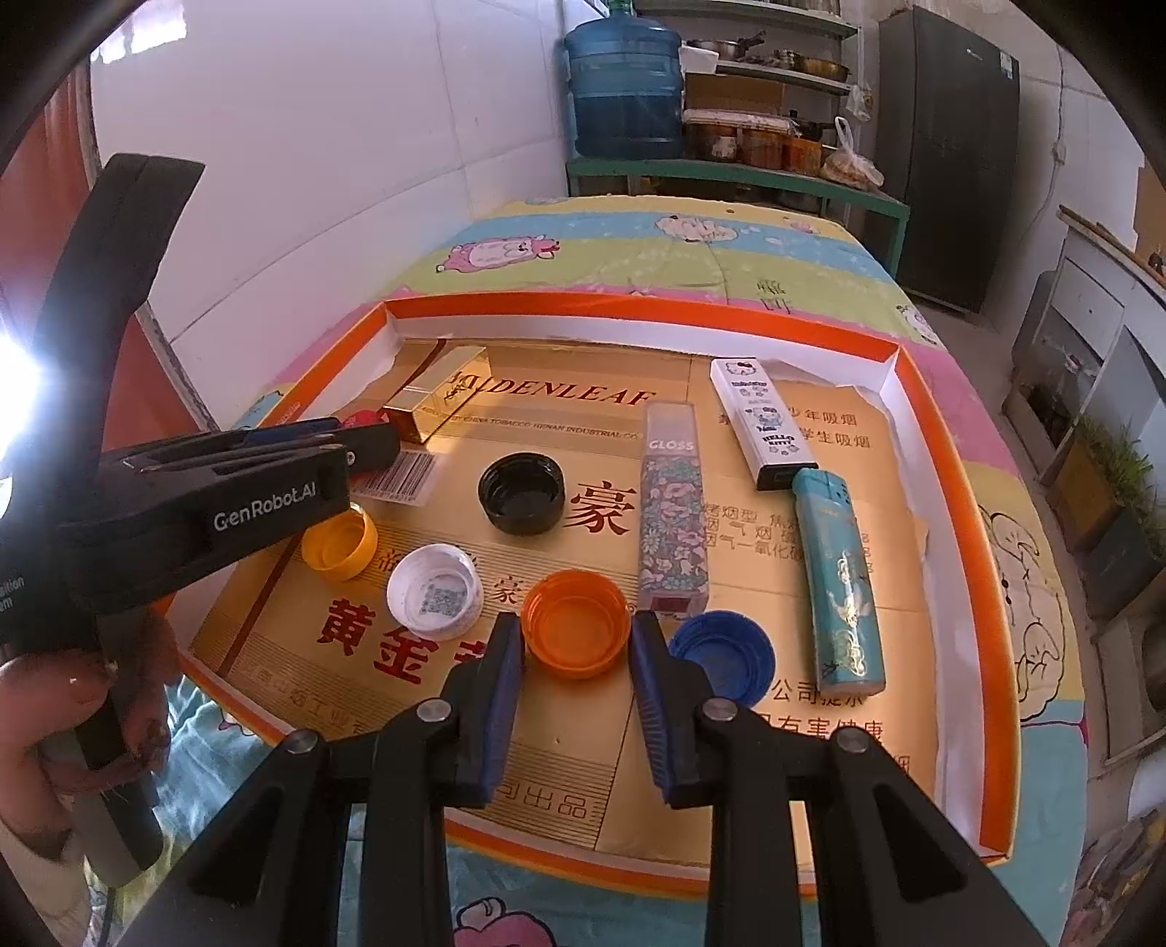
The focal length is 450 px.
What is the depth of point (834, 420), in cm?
18.4
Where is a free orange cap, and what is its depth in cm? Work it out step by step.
Pixel: (576, 619)
Opposite edges: (575, 570), (575, 679)
Apparent size = 679 - 570 = 109 px
Real size ≈ 3.1 cm
Depth = focal length · real size / apparent size = 450 · 3.1 / 109 = 12.8 cm
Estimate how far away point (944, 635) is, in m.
0.11
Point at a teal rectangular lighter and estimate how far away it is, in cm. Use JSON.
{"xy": [847, 649], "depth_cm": 10.9}
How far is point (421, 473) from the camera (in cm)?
17.8
